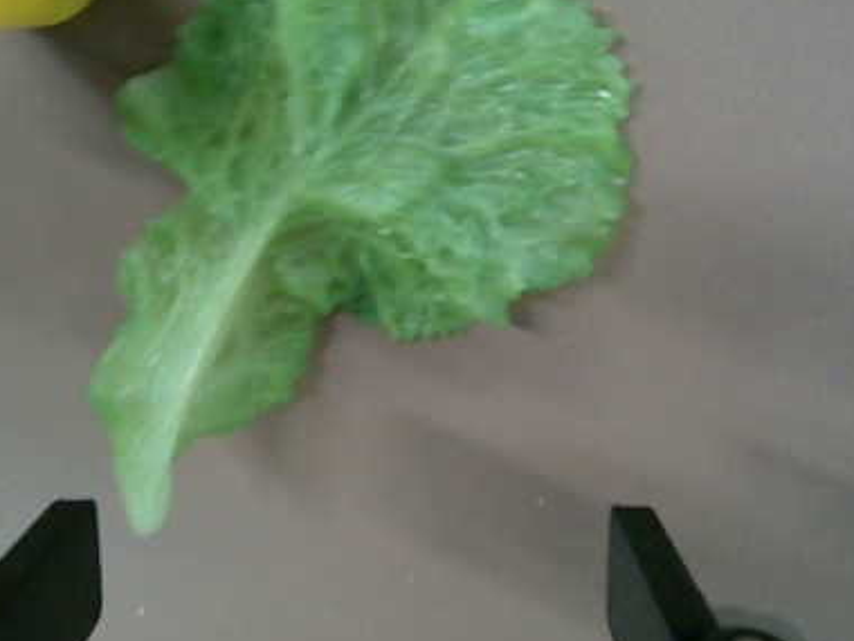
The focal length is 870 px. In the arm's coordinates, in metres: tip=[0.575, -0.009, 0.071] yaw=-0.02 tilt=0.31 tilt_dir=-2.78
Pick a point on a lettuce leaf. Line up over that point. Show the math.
Lettuce leaf: pixel (367, 158)
Spot straight below the gripper: (455, 371)
Gap right in the picture ~ -0.016 m
Gap up in the picture ~ 0.061 m
Picture right, in the arm's axes = (cos(yaw), sin(yaw)) = (cos(-0.02), sin(-0.02)) = (1.000, -0.020)
Picture up, in the arm's axes = (-sin(yaw), cos(yaw)) = (0.020, 1.000)
Move = gap right * picture right + gap up * picture up = -0.016 * (1.000, -0.020) + 0.061 * (0.020, 1.000) = (-0.015, 0.061) m
Goal = tip + move = (0.575, -0.009) + (-0.015, 0.061) = (0.560, 0.052) m
Length of the move = sqrt((-0.015)**2 + 0.061**2) = 0.063 m
Lined up before moving (within 0.02 m)? 0.063 >= 0.02, so no
